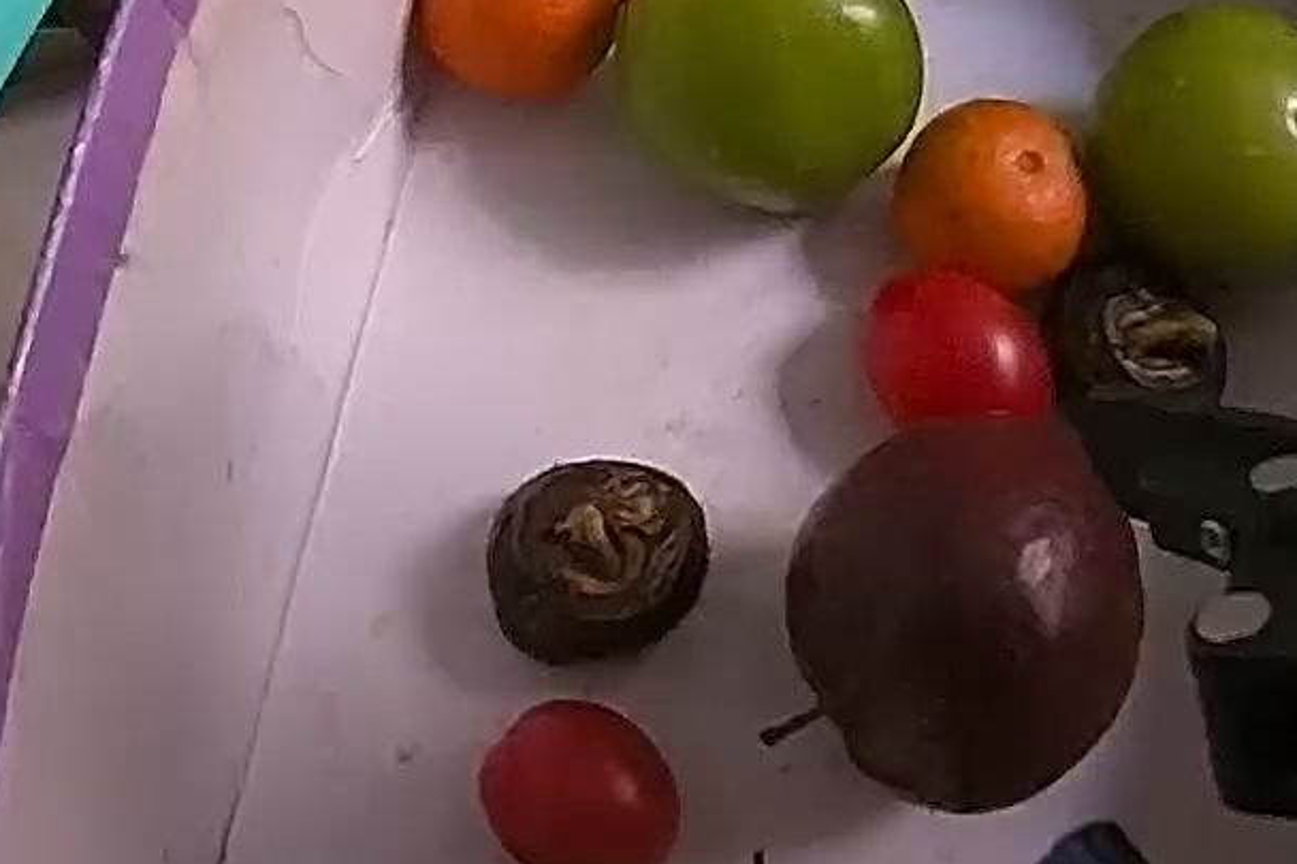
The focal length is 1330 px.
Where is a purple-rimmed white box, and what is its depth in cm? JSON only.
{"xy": [483, 293], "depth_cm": 27.6}
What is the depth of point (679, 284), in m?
0.275
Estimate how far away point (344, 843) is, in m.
0.244
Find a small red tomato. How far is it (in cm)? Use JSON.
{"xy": [579, 792], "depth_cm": 22.4}
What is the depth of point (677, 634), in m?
0.254
